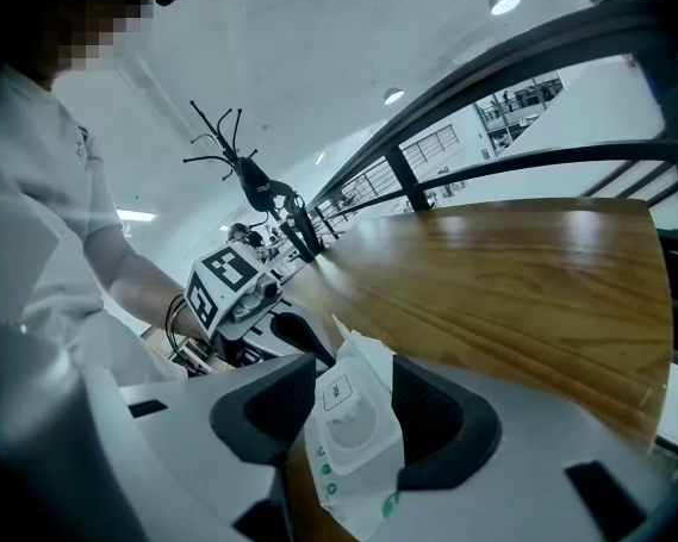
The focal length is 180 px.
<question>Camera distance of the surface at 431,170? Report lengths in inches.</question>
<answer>201.6</answer>
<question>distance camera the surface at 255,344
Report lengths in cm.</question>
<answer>18.2</answer>
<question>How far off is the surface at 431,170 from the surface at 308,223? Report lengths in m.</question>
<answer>5.704</answer>
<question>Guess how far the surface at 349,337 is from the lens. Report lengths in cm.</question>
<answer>22.3</answer>
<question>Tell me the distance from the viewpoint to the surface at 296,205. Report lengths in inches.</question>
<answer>57.9</answer>
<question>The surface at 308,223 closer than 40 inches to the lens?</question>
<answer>Nope.</answer>
